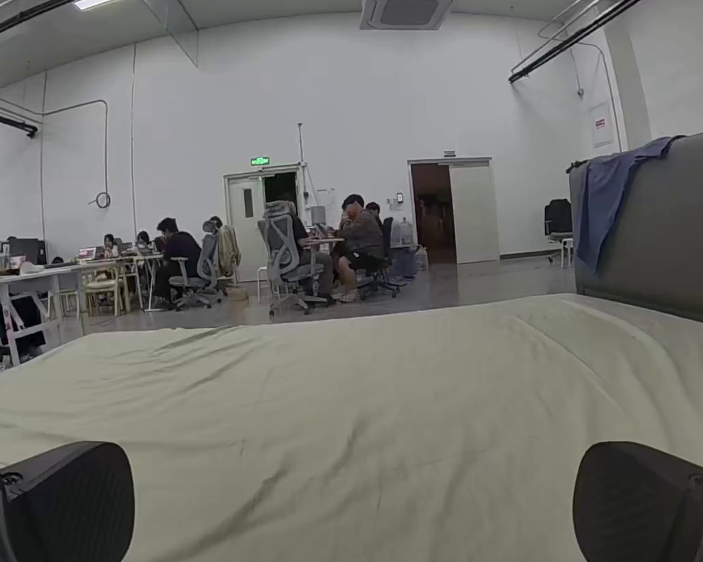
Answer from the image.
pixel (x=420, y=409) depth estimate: 25.4 inches
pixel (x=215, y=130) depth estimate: 271.6 inches
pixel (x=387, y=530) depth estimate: 14.2 inches
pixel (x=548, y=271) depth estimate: 224.1 inches
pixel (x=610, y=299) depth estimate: 47.3 inches
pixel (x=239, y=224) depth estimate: 282.4 inches
